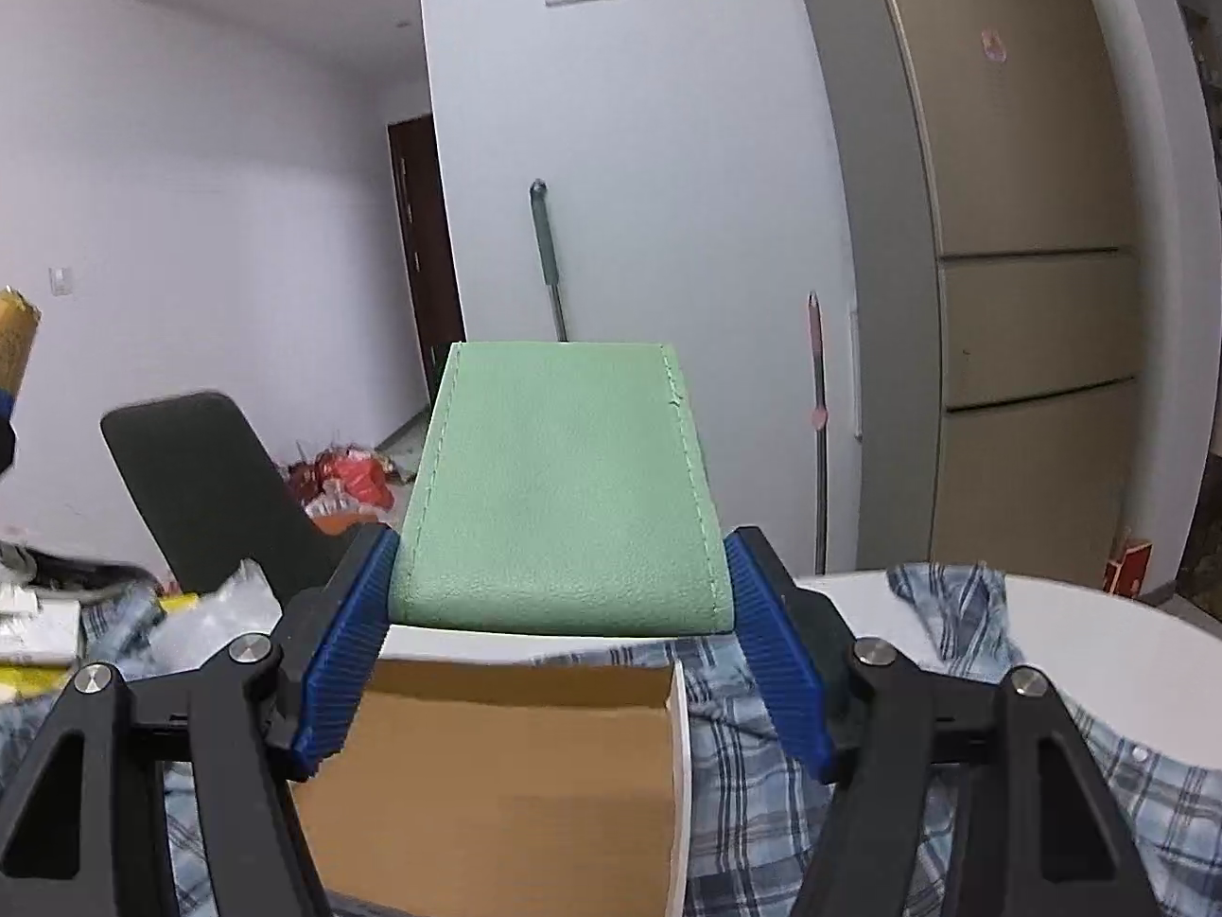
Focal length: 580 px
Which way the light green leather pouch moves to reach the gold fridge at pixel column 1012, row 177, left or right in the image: right.
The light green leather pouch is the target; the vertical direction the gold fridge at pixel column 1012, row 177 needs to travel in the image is down.
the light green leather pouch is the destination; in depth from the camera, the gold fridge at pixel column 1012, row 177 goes closer
